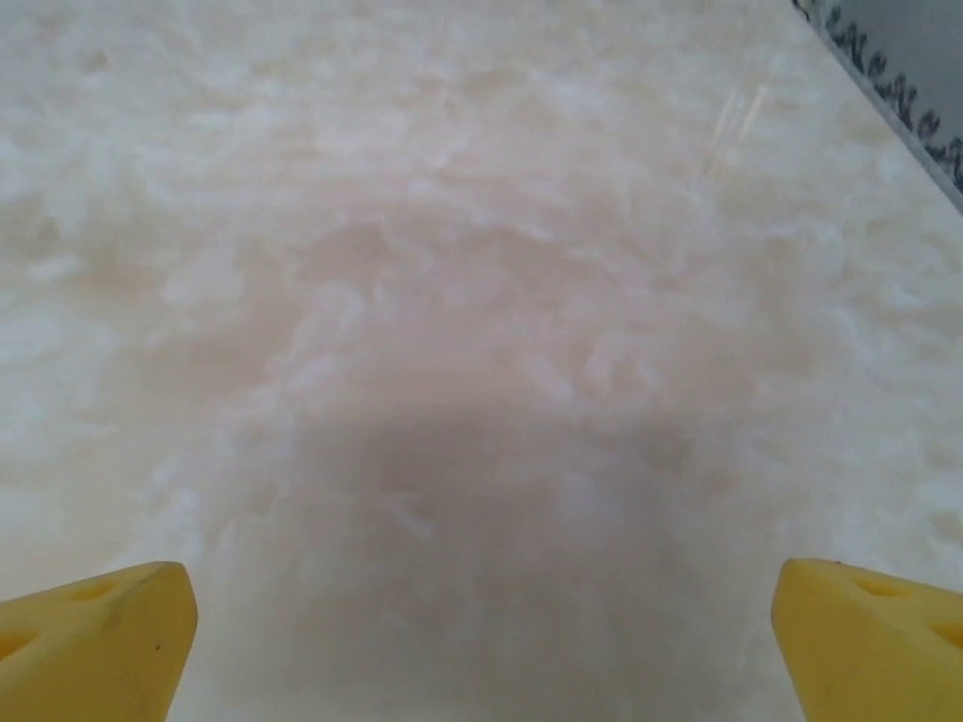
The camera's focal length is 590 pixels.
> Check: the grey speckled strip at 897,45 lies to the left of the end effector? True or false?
false
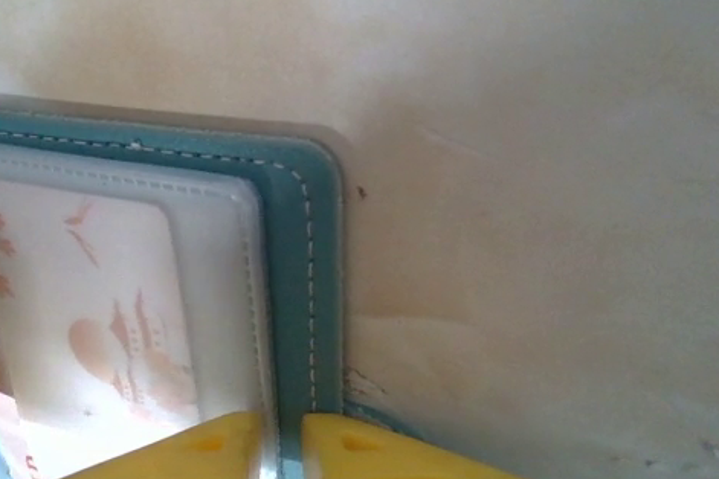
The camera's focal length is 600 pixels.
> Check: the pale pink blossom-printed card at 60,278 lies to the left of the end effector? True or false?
true
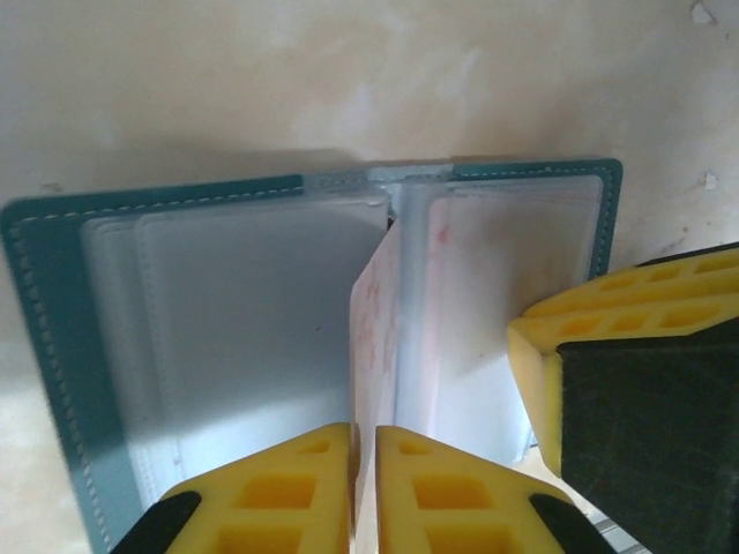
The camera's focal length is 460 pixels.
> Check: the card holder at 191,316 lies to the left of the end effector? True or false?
true
